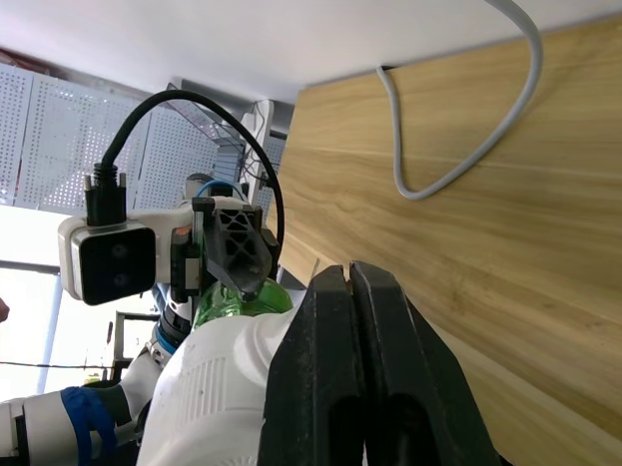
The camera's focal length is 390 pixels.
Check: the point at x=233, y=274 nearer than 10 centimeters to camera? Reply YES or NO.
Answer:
NO.
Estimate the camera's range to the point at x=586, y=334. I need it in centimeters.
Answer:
22.7 centimeters.
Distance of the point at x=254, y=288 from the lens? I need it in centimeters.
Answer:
18.6 centimeters.
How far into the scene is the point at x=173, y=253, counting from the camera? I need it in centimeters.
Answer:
24.1 centimeters.
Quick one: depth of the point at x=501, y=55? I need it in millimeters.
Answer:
315 millimeters.
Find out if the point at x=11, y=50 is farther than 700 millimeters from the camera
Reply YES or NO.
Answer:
YES.
